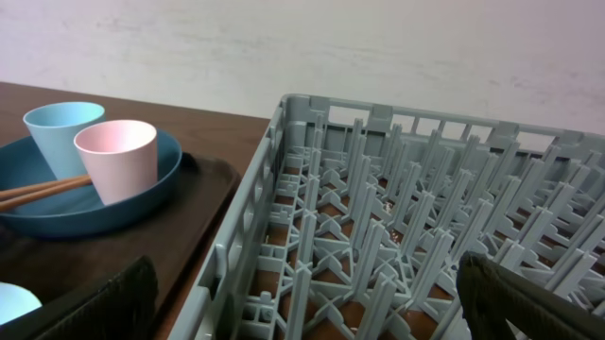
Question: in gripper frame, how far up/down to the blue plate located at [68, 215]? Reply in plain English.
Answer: The up/down move of the end effector in its own frame that lines it up with the blue plate located at [68, 215] is 7.8 cm down.

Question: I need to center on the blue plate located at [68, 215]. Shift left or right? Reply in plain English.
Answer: To reach the blue plate located at [68, 215], the hand has to go left.

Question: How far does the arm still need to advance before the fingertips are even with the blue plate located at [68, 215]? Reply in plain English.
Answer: Measured along the approach axis, the fingertips are short of the blue plate located at [68, 215] by 15.3 cm.

